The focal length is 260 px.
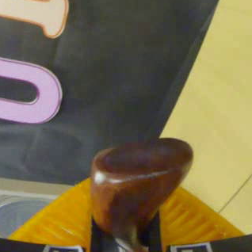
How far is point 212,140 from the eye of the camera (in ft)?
1.625

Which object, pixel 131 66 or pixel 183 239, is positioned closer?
pixel 183 239

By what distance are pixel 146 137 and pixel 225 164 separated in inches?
16.53

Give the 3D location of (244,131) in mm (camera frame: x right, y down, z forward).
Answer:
(204, 20, 412)

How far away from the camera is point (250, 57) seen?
40.8cm

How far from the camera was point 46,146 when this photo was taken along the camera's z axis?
80.3cm

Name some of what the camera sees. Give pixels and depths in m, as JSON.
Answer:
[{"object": "dark wooden spoon", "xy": [137, 178], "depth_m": 0.082}]

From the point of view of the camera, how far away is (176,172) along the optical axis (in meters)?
0.083

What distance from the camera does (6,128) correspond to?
0.767 metres

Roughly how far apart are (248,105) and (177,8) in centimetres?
35.0

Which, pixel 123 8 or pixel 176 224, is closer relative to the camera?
pixel 176 224

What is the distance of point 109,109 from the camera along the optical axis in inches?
30.04

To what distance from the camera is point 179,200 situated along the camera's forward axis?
0.122 metres

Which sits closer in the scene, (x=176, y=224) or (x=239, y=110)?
(x=176, y=224)

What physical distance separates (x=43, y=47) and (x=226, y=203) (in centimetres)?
59.4

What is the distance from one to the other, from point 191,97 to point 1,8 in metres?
0.550

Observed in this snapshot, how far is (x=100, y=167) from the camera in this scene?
86 mm

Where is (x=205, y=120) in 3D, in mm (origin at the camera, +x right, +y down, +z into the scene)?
(170, -8, 531)
